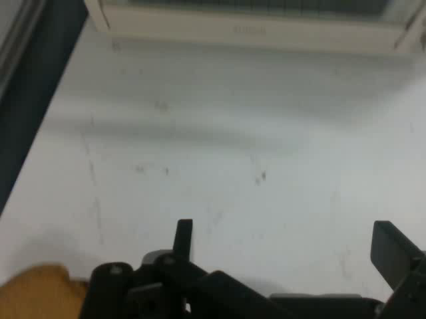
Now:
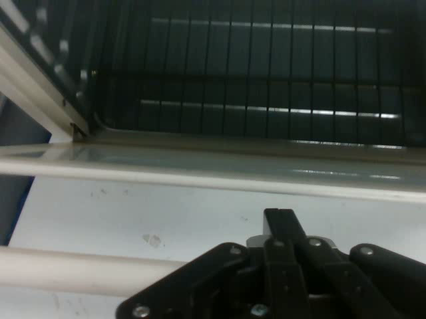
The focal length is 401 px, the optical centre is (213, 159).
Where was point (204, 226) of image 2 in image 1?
[203, 93]
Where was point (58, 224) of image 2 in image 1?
[88, 91]
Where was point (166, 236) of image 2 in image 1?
[173, 100]
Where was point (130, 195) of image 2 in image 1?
[145, 72]
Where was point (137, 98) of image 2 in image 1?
out of view
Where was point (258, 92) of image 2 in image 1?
out of view
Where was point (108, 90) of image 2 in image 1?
out of view
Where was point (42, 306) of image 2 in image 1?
[76, 147]
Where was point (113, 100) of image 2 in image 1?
out of view
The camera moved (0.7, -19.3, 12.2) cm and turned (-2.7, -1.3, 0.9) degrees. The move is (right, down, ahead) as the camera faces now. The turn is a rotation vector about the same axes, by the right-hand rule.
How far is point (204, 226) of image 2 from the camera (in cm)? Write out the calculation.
In image 1: (203, 93)
Lens distortion: small
Without the rotation = (203, 93) rotated by (2.7, 1.3, -0.9) degrees = (211, 74)
Disparity in y = 74 - 226 = -152 px
Pixels from centre = 74 - 159 = -85 px
Depth = (focal length × move down - pixels from centre × move ahead) / disparity = (401 × (-19.3) - (-85) × 12.2) / (-152) = (-7739.3 - (-1037)) / (-152) = -6702.3 / (-152) = 44.1 cm
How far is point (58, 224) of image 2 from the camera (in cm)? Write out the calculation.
In image 1: (88, 91)
Lens distortion: small
Without the rotation = (88, 91) rotated by (2.7, 1.3, -0.9) degrees = (96, 74)
Disparity in y = 74 - 224 = -150 px
Pixels from centre = 74 - 159 = -85 px
Depth = (focal length × move down - pixels from centre × move ahead) / disparity = (401 × (-19.3) - (-85) × 12.2) / (-150) = (-7739.3 - (-1037)) / (-150) = -6702.3 / (-150) = 44.7 cm
